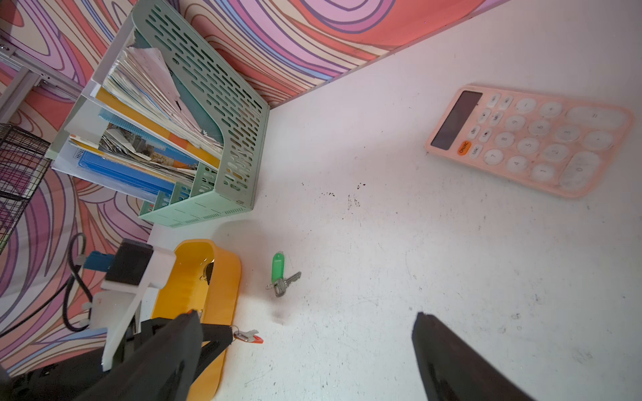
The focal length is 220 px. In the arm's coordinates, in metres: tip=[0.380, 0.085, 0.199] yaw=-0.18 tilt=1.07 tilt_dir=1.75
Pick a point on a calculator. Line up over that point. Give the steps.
Calculator: pixel (545, 141)
Where the gripper would land: (409, 331)
Offset right in the picture ≈ 0.157 m
Offset up in the picture ≈ 0.149 m
Picture right, in the arm's axes = (cos(yaw), sin(yaw)) = (cos(-0.18), sin(-0.18)) = (0.984, -0.179)
Picture up, in the arm's axes = (-sin(yaw), cos(yaw)) = (0.179, 0.984)
Move = offset right · picture right + offset up · picture up = 0.157 · (0.984, -0.179) + 0.149 · (0.179, 0.984) = (0.181, 0.119) m
Goal = tip + move = (0.380, 0.085) + (0.181, 0.119) = (0.561, 0.204) m
Length of the move = √(0.181² + 0.119²) = 0.217 m
Lined up to begin with (within 0.02 m)? 0.217 ≥ 0.02, so no
